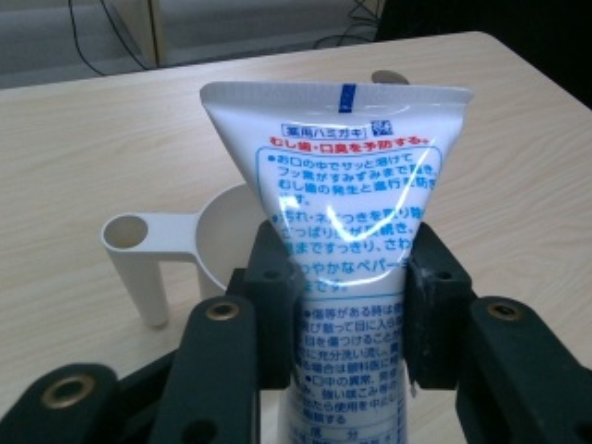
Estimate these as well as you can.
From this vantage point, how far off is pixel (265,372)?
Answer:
8.0 centimeters.
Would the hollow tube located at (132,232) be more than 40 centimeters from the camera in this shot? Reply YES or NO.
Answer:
NO.
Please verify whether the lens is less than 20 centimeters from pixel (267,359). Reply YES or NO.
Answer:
YES.
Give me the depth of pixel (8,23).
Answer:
122.6 centimeters.
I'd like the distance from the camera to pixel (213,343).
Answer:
6.3 centimeters.
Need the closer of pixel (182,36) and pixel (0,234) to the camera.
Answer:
Pixel (0,234).
